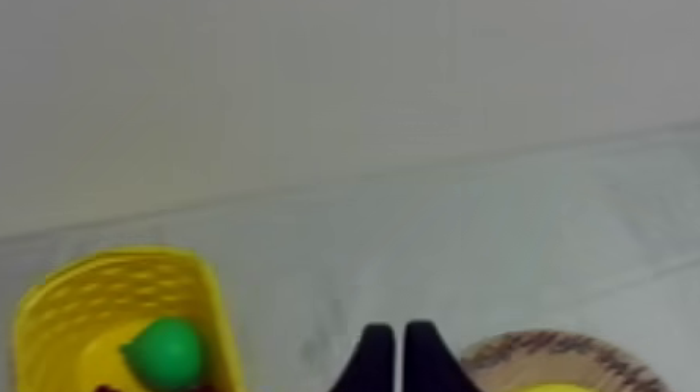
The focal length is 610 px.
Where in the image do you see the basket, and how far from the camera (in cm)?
(46, 332), 51.1 cm

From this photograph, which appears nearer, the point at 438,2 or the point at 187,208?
the point at 438,2

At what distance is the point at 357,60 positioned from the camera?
612 millimetres

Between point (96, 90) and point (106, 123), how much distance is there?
0.143 feet

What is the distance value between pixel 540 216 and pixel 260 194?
0.329 metres

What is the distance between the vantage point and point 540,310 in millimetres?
609

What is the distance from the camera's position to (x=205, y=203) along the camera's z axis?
713 millimetres

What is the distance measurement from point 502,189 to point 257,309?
31.7 centimetres

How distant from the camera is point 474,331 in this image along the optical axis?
601mm

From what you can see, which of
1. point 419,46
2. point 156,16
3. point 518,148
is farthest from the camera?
point 518,148

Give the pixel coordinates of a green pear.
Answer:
(164, 350)

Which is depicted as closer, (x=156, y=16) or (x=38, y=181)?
(x=156, y=16)

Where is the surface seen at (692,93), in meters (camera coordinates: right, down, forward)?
(0.472, -0.141, 0.737)

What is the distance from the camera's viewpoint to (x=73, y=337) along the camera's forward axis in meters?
0.539

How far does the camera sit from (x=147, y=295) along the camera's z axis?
578 mm

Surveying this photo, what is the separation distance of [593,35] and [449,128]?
20.3 centimetres

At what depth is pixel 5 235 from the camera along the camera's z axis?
67.0 centimetres

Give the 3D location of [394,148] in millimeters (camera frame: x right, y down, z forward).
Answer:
(52, -55, 713)

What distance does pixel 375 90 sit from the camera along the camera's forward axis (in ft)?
2.112
